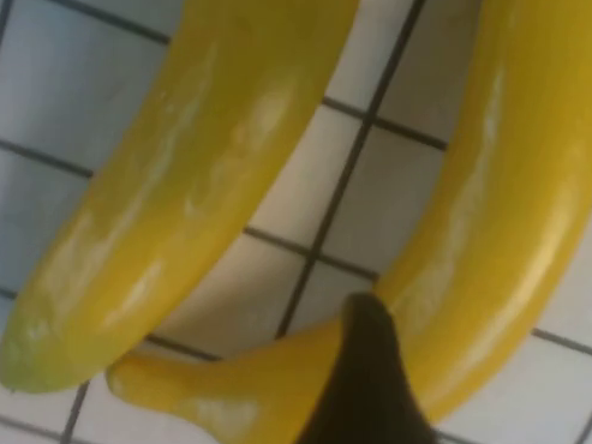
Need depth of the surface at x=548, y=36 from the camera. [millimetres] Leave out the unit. 149
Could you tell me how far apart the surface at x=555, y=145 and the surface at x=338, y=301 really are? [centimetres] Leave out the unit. 8.3
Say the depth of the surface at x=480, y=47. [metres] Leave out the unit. 0.162
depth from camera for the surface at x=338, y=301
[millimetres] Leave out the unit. 213
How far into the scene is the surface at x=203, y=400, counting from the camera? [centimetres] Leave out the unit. 18.5
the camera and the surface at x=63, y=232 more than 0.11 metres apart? yes
